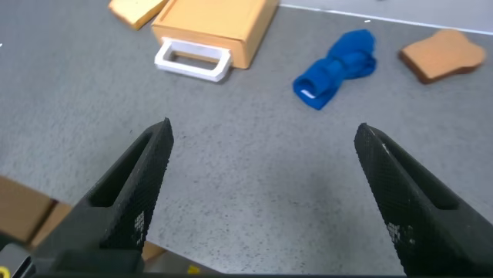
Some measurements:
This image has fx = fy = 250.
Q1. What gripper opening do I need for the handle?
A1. 2.5 inches

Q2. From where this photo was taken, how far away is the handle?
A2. 19.8 inches

